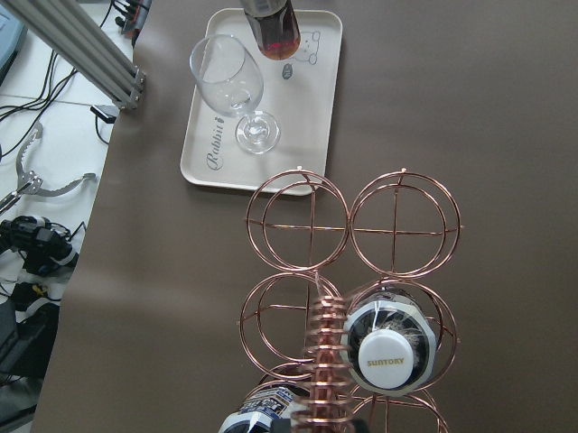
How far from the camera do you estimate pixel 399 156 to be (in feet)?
1.975

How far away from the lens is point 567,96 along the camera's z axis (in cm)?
58.4

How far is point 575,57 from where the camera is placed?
0.594 m

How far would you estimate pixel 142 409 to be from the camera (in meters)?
0.580

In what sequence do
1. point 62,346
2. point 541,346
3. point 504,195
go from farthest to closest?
point 62,346 > point 504,195 > point 541,346

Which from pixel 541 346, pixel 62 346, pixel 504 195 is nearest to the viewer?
pixel 541 346

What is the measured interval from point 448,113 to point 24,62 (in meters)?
0.834

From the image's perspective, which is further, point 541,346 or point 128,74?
point 128,74

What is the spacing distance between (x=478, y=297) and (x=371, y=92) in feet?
1.073

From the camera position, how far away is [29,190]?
773mm

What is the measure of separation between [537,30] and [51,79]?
872 millimetres

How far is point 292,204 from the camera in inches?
24.06

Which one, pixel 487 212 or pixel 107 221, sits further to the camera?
pixel 107 221

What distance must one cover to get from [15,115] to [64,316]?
46.6cm

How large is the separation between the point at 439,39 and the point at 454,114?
124mm

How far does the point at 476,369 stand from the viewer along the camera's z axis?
20.87 inches

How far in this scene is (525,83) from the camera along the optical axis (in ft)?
1.958

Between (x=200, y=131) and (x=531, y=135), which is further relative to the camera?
(x=200, y=131)

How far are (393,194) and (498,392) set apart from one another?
28.5cm

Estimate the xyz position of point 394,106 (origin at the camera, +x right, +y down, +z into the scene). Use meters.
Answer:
(0.154, -0.165, 0.619)

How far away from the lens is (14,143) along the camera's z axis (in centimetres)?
82.0

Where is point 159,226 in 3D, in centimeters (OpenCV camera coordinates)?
(-19.6, 1.2, 63.3)

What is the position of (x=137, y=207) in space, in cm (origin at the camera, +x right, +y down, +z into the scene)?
(-23.2, -1.7, 64.4)
